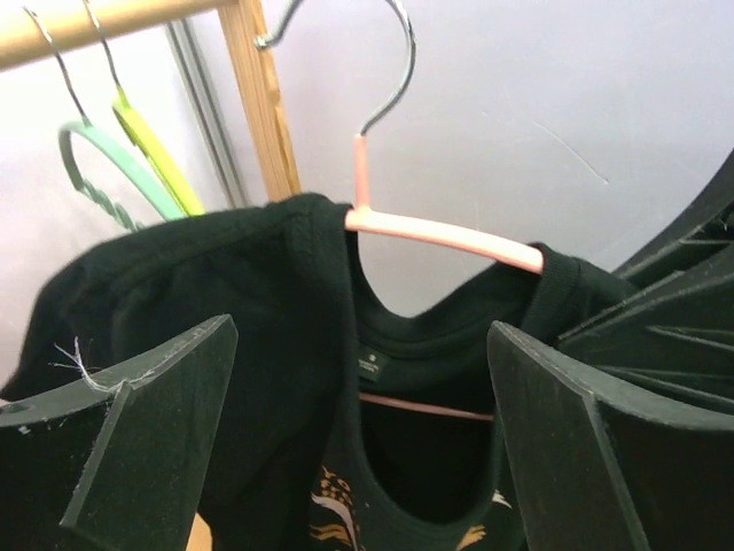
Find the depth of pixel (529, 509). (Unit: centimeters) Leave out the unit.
11.2
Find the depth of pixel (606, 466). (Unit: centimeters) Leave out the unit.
7.7
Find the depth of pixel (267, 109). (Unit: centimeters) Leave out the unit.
46.6
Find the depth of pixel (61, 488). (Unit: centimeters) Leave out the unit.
6.5
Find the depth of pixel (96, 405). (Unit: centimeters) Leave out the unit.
7.6
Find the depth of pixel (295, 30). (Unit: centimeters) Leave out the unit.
58.4
